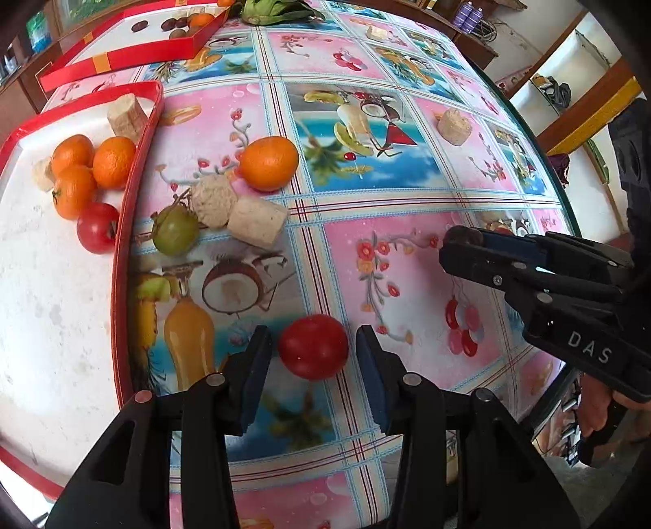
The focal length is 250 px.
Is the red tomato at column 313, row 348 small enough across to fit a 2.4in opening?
Yep
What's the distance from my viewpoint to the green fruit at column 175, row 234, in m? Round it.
0.11m
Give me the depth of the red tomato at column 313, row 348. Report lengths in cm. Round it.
10cm
